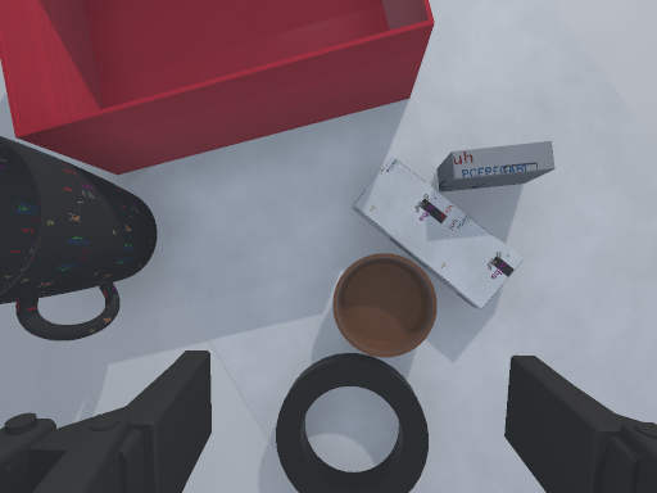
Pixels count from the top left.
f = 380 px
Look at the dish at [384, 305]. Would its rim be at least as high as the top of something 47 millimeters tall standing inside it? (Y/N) N
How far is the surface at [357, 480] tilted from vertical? 0 degrees
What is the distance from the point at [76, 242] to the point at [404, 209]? 217 millimeters
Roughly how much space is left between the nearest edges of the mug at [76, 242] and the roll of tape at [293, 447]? 140 millimeters
